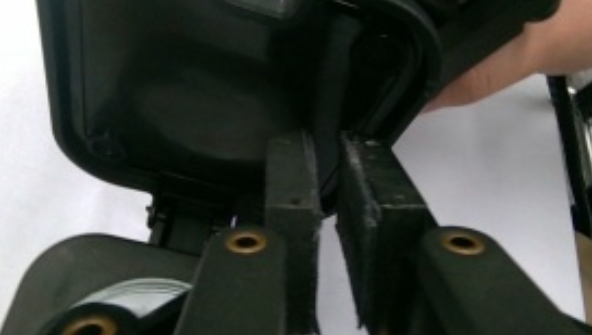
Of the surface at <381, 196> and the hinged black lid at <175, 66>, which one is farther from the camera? hinged black lid at <175, 66>
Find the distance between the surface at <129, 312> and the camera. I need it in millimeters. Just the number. 60
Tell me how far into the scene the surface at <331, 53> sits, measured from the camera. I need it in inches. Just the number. 3.9
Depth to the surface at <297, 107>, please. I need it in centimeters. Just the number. 9.5
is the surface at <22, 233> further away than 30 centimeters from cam no
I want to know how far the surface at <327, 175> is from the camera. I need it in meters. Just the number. 0.113
